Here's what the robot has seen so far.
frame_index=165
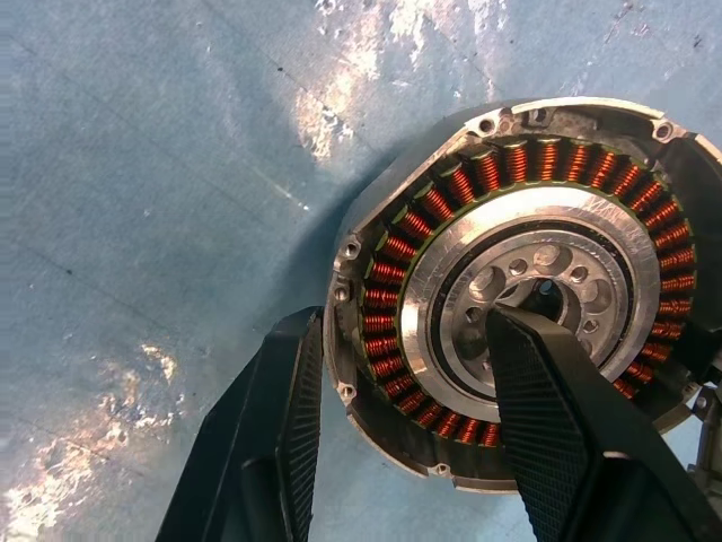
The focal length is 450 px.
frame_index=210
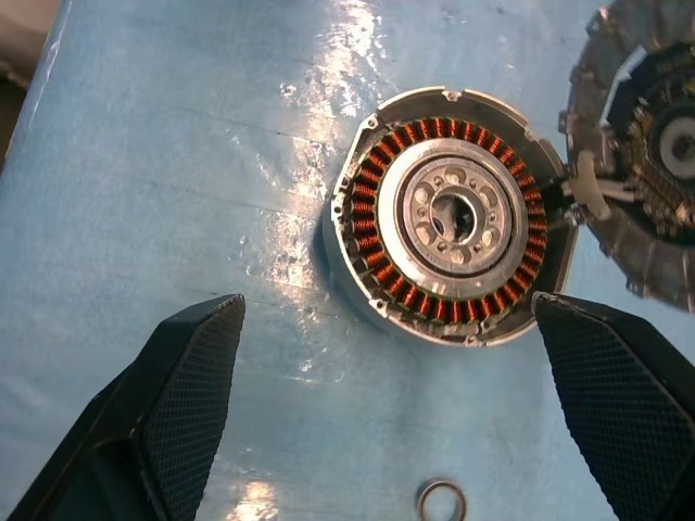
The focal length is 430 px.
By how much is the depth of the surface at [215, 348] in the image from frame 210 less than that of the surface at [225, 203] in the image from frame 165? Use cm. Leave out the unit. 2.7
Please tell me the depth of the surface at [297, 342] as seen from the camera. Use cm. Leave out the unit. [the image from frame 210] 17.5
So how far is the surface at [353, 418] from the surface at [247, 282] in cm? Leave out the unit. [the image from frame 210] 7.0
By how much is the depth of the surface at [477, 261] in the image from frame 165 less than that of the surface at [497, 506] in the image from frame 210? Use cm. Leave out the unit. 8.4
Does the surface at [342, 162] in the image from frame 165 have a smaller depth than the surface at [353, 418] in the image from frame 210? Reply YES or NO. YES
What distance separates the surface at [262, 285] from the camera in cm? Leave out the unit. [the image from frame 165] 12.0
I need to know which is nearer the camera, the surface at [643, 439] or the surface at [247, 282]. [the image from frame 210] surface at [643, 439]
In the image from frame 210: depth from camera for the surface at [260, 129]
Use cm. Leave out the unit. 18.3
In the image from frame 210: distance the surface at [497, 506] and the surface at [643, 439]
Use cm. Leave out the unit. 14.1
